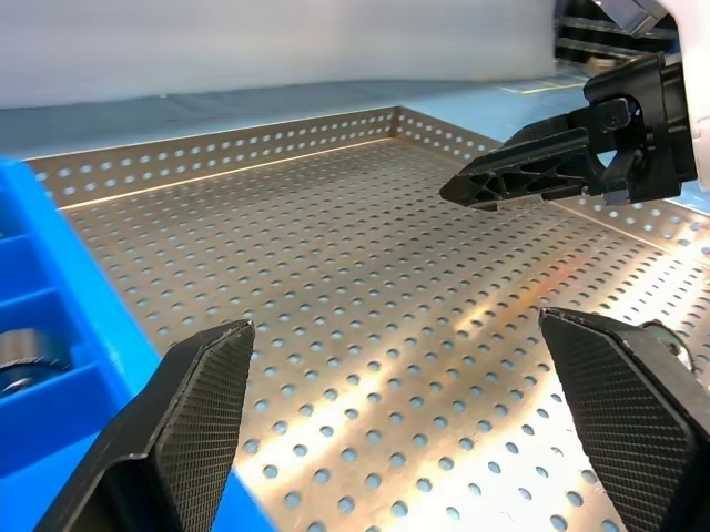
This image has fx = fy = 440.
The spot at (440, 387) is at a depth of 22.2 cm.
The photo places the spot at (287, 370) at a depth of 21.8 cm.
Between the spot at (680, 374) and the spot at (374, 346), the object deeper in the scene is the spot at (374, 346).
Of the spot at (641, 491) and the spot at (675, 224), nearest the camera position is the spot at (641, 491).
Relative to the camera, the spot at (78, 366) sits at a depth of 17.7 cm.
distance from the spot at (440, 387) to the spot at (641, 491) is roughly 15.5 cm
